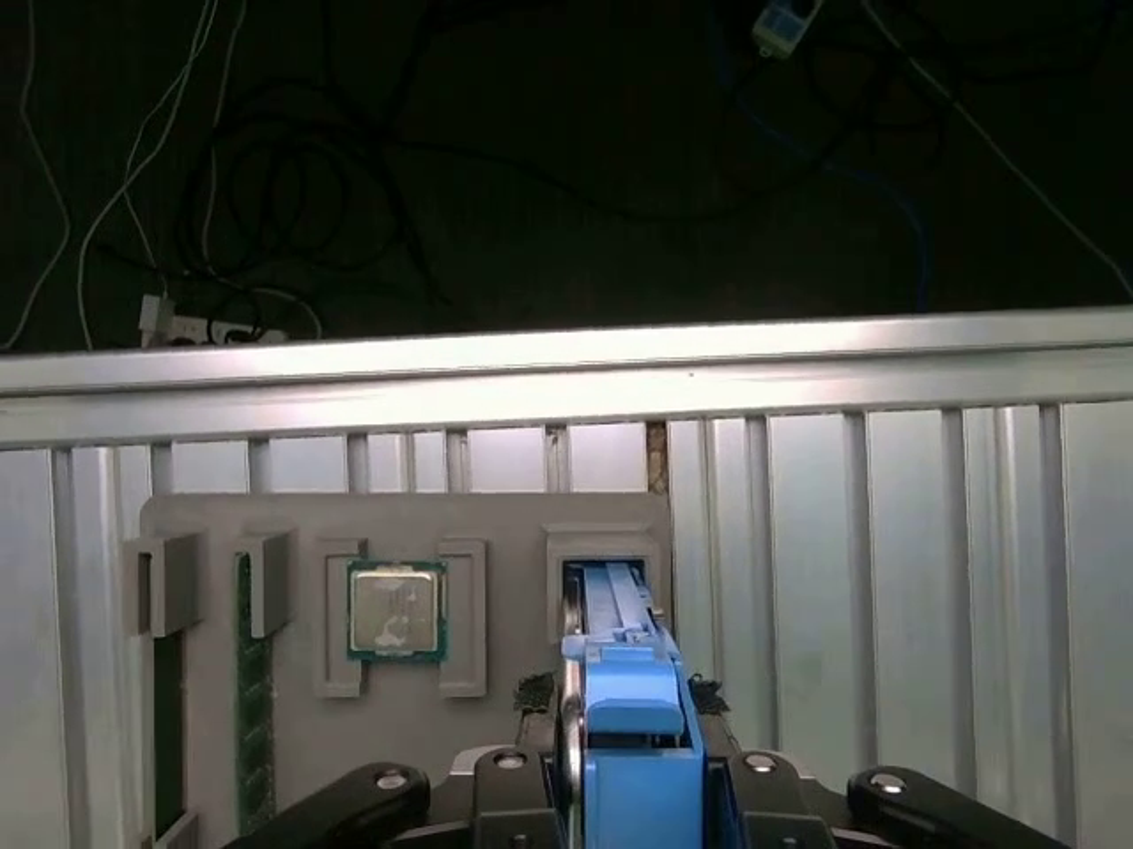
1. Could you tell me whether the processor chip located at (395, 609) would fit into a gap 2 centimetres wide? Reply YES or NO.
NO.
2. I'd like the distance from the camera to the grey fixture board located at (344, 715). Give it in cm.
Approximately 26.8 centimetres.
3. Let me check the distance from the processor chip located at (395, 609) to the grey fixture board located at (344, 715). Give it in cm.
Approximately 5.0 centimetres.
